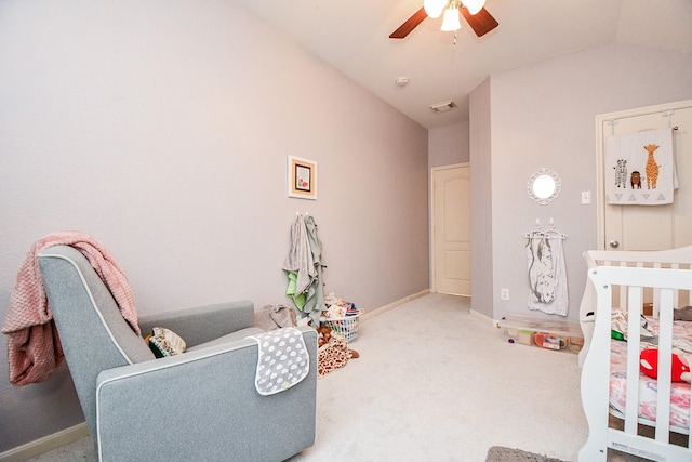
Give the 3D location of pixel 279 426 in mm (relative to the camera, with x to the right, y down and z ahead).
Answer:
(-263, 773, 1218)

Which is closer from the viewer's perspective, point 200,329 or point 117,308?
point 117,308

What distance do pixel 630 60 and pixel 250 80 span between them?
3.18 m

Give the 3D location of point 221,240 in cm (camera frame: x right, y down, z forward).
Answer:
(-86, 7, 211)

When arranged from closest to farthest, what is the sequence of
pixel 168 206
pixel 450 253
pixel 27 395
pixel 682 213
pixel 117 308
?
pixel 117 308
pixel 27 395
pixel 168 206
pixel 682 213
pixel 450 253

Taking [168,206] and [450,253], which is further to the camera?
[450,253]

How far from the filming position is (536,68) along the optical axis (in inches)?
119

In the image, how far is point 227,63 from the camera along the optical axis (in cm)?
216

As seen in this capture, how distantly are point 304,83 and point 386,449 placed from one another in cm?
275

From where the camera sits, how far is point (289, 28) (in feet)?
8.24

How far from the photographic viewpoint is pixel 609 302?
3.74 ft

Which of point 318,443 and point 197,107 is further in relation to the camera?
point 197,107

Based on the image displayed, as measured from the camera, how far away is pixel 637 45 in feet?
8.50

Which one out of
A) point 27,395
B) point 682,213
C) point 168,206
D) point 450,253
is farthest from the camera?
point 450,253

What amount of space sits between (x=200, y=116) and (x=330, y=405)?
195 cm

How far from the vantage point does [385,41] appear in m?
2.67

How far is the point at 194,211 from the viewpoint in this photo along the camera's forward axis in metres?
1.96

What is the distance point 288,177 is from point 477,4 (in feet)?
5.64

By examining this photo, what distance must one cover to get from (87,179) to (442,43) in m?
2.81

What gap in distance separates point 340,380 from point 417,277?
2797 millimetres

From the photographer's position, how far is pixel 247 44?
7.47 ft

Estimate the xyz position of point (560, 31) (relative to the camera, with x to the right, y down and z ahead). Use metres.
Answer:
(1.78, -1.65, 2.55)

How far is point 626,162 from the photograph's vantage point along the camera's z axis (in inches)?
102
